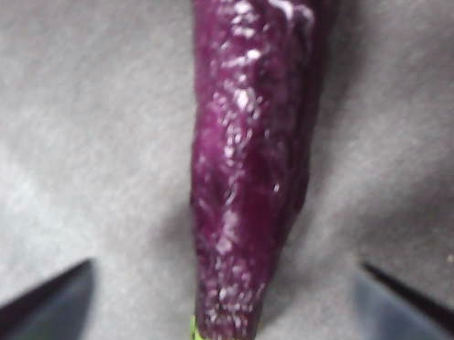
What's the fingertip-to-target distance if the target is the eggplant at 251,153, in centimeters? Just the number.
4.3
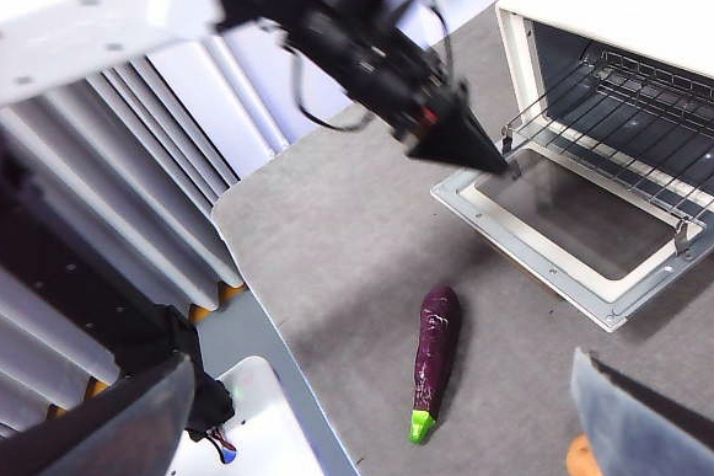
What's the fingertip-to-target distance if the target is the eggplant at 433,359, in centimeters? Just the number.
44.1
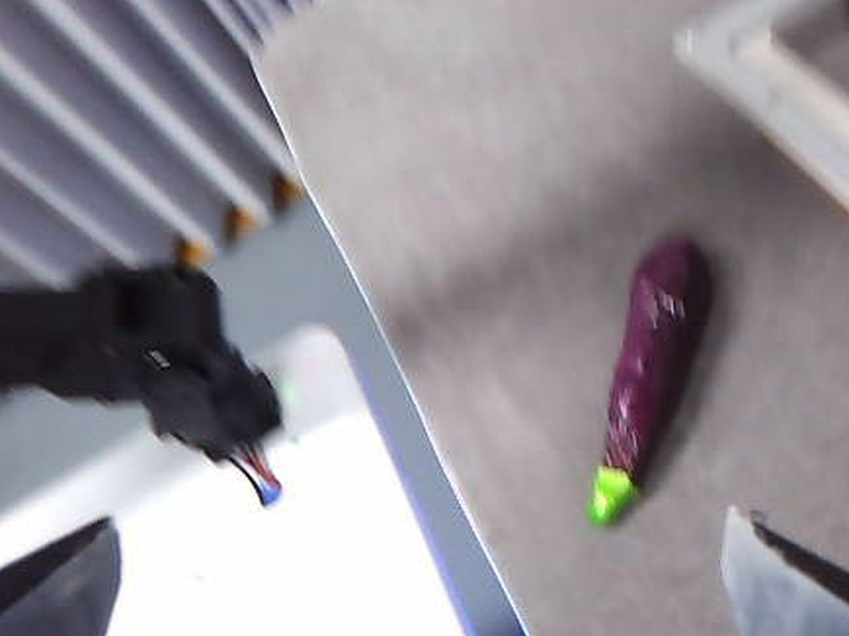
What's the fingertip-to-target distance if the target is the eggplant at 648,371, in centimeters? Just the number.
36.4
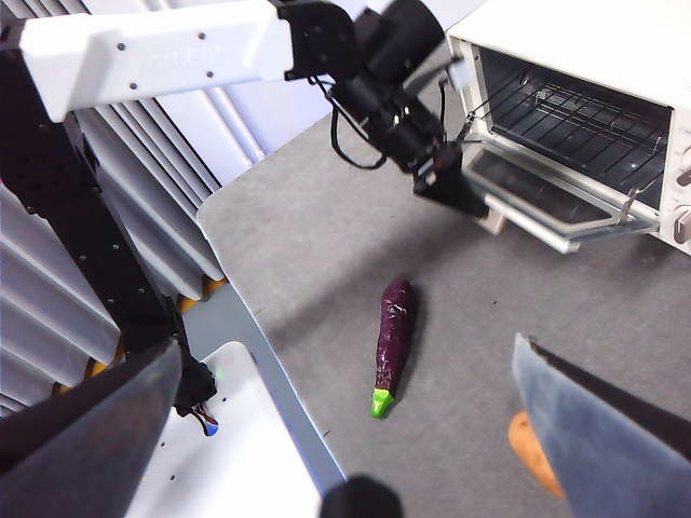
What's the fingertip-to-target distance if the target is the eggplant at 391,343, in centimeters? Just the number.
44.2
